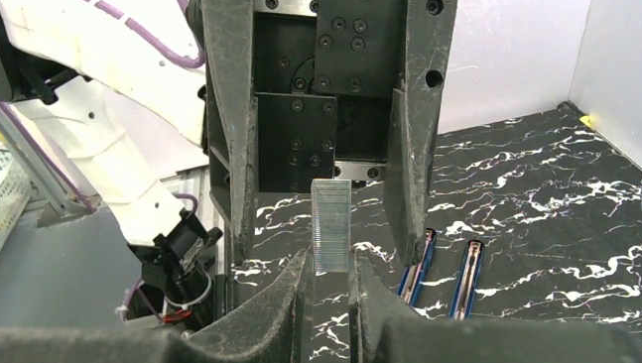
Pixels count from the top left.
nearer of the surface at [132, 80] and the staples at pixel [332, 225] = the staples at pixel [332, 225]
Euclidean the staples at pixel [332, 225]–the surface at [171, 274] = 45.6 cm
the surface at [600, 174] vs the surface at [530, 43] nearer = the surface at [600, 174]
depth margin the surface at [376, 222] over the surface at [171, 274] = 14.9 cm
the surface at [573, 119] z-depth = 83.4 cm
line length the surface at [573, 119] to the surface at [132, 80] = 81.5 cm
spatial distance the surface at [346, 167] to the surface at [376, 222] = 48.5 cm
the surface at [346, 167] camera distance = 22.2 cm
